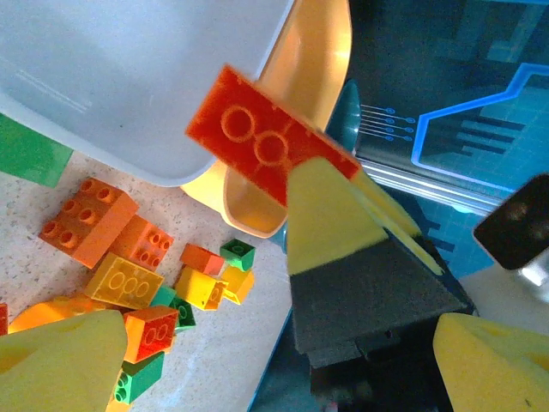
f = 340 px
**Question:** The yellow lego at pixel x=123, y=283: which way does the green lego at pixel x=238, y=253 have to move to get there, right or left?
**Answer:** Left

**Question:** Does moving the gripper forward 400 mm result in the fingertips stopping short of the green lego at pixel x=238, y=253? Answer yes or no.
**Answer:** No

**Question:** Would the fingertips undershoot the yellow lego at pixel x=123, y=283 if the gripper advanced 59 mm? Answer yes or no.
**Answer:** Yes

